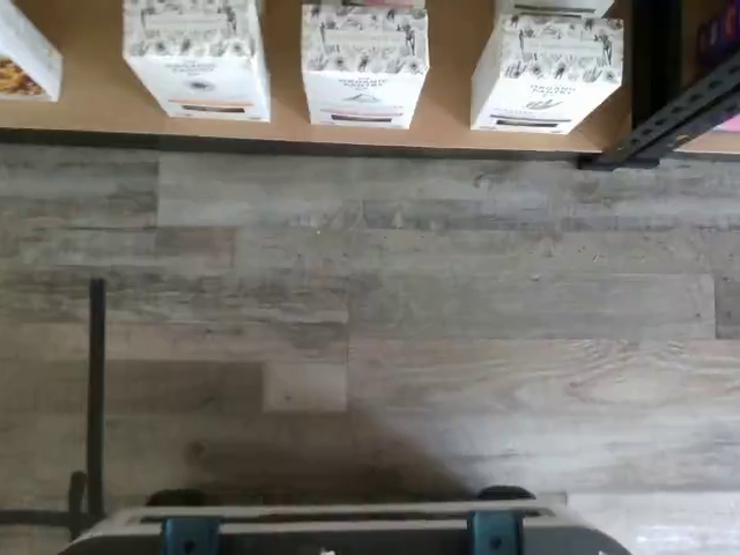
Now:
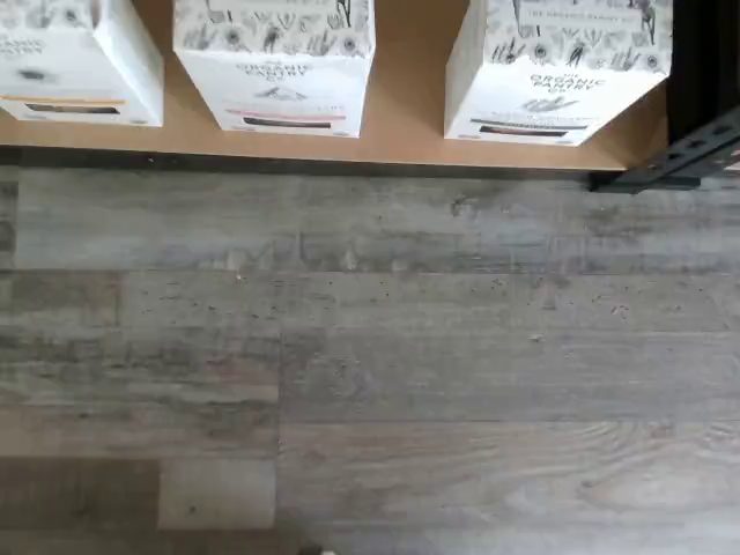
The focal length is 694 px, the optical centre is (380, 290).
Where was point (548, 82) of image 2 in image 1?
[542, 90]
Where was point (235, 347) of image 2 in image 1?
[316, 283]
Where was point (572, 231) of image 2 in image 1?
[564, 199]
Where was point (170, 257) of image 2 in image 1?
[269, 217]
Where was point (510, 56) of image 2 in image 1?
[517, 73]
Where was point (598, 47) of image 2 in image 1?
[574, 67]
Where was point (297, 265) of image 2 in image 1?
[361, 224]
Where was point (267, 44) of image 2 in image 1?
[361, 66]
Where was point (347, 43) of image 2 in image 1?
[412, 65]
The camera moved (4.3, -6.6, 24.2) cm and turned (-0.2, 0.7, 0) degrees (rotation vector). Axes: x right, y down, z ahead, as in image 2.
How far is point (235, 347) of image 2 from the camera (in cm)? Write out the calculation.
In image 1: (316, 283)
Lens distortion: small
Corrected for the turn = (316, 283) rotated by (0.2, -0.7, 0) degrees = (307, 281)
Shift in x = 307 − 235 = 72 px
Pixels from centre = 307 − 380 = -73 px
Depth = (focal length × move right − pixels from centre × move ahead) / shift = (694 × 4.3 − (-73) × 24.2) / 72 = (2984.2 − (-1766.6)) / 72 = 4750.8 / 72 = 66.0 cm
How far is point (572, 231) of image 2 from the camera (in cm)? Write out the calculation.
In image 1: (564, 199)
Lens distortion: small
Corrected for the turn = (564, 199) rotated by (0.2, -0.7, 0) degrees = (555, 197)
Shift in y = 197 − 231 = -34 px
Pixels from centre = 197 − 290 = -93 px
Depth = (focal length × move down − pixels from centre × move ahead) / shift = (694 × (-6.6) − (-93) × 24.2) / (-34) = (-4580.4 − (-2250.6)) / (-34) = -2329.8 / (-34) = 68.5 cm
